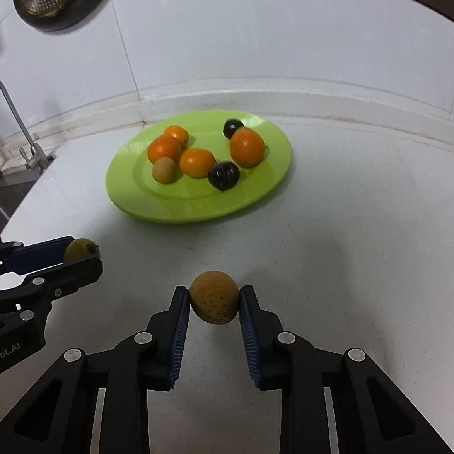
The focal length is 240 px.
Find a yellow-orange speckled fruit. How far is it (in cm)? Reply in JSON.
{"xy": [213, 291], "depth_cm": 10.8}
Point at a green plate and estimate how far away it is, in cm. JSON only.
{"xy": [185, 201], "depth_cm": 22.9}
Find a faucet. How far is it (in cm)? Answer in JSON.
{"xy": [39, 159], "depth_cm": 37.1}
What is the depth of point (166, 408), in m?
0.125
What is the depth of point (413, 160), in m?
0.245
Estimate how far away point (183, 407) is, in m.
0.125
